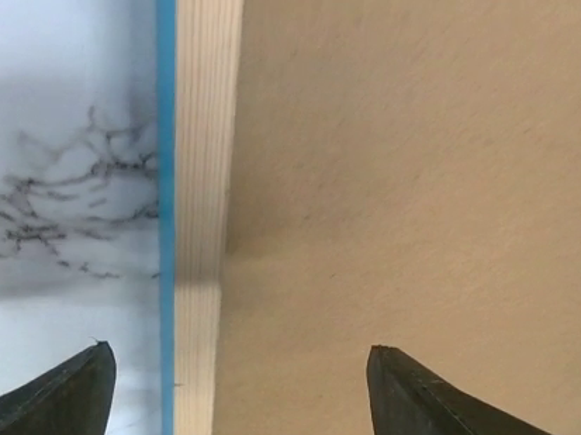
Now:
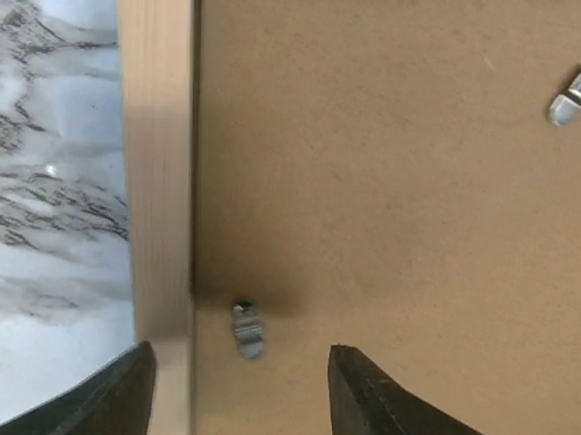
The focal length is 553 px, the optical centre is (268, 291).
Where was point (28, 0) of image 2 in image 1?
out of view
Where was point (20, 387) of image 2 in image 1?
out of view
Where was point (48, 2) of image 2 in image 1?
out of view
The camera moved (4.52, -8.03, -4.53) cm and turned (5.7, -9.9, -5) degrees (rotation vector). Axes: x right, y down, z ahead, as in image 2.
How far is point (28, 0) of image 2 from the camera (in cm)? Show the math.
In image 1: out of view, so can't triangulate
Depth by eye ≈ 11.7 cm
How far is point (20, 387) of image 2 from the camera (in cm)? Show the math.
In image 1: out of view, so can't triangulate
Depth by eye ≈ 17.5 cm
